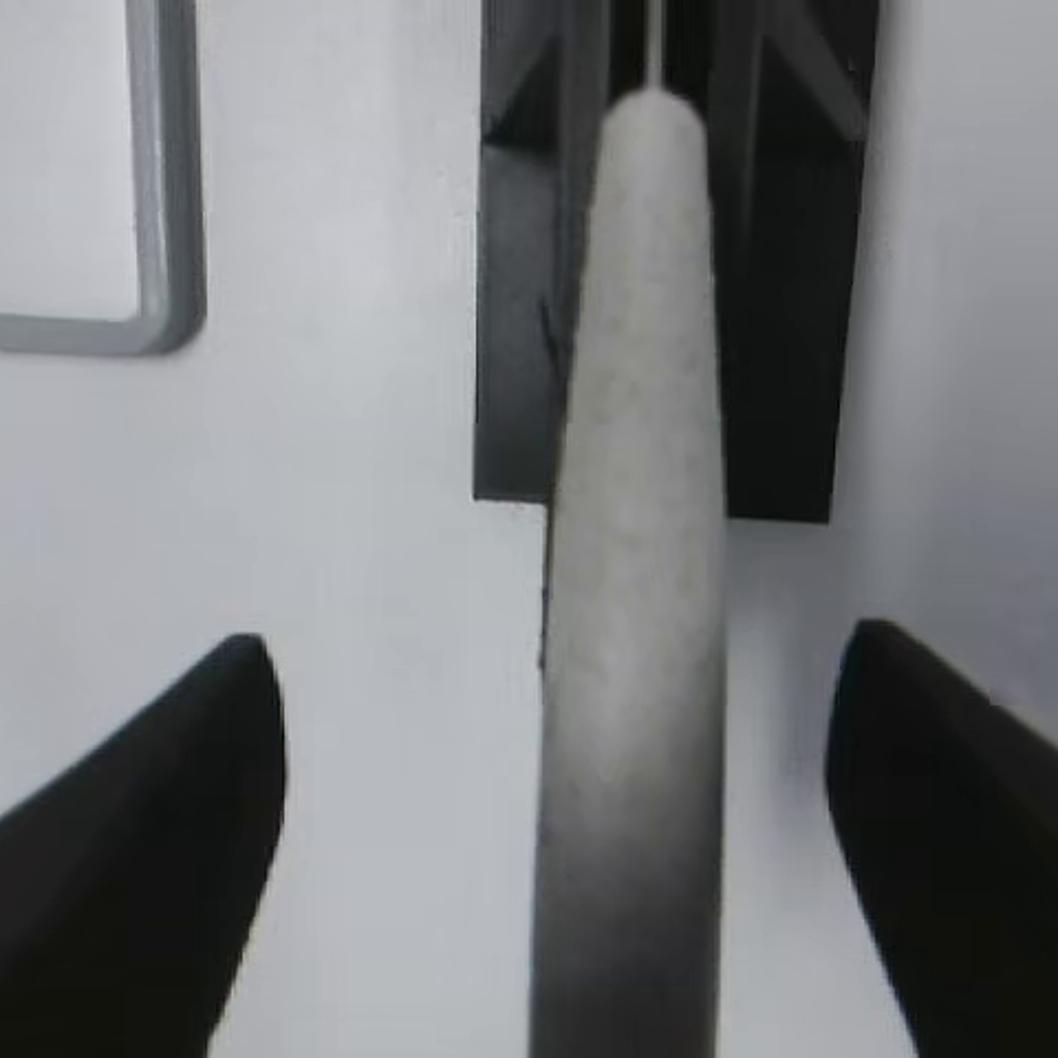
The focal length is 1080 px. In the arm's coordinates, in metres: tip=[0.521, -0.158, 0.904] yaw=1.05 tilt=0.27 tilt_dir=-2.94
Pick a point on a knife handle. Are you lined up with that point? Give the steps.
Knife handle: at (633, 532)
Where the gripper would land: (651, 481)
Offset right in the picture ≈ 0.010 m
Offset up in the picture ≈ 0.027 m, after correcting for the viewing angle (in raw pixels, the point is below the landing spot)
Picture right, in the arm's axes = (cos(yaw), sin(yaw)) = (cos(1.05), sin(1.05)) = (0.498, 0.867)
Picture up, in the arm's axes = (-sin(yaw), cos(yaw)) = (-0.867, 0.498)
Move = offset right * picture right + offset up * picture up = 0.010 * (0.498, 0.867) + 0.027 * (-0.867, 0.498) = (-0.018, 0.022) m
Target = tip + move = (0.521, -0.158) + (-0.018, 0.022) = (0.503, -0.136) m
Length of the move = sqrt((-0.018)^2 + 0.022^2) = 0.028 m
Lined up (within 0.02 m)? 0.028 >= 0.02, so no
